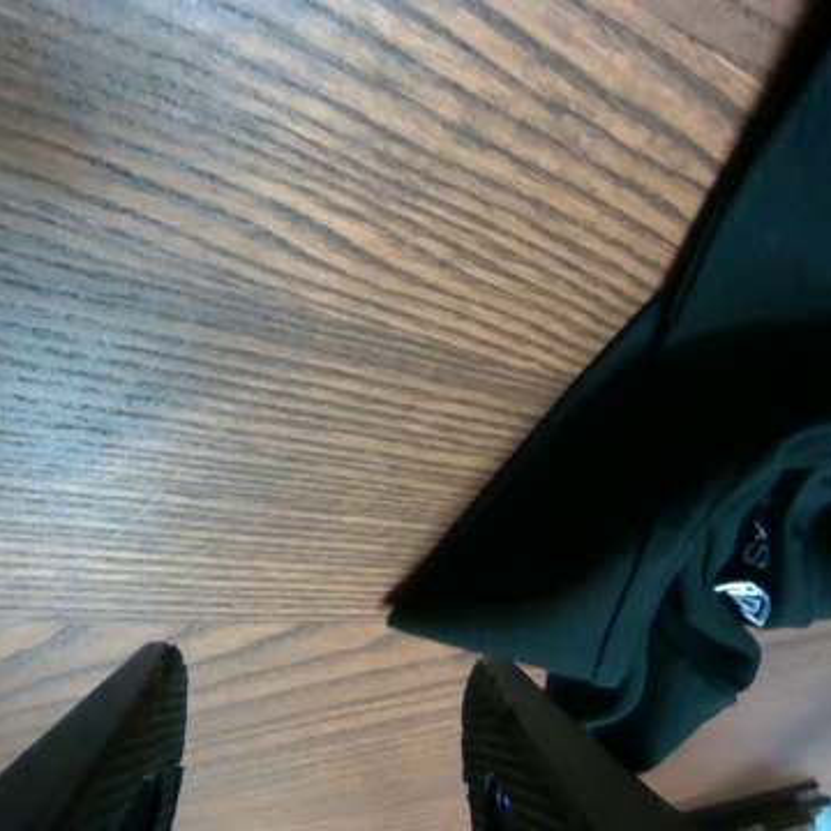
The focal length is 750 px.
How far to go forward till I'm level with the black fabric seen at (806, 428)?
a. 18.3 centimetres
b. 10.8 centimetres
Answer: b. 10.8 centimetres
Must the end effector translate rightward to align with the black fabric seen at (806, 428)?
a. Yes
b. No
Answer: a. Yes
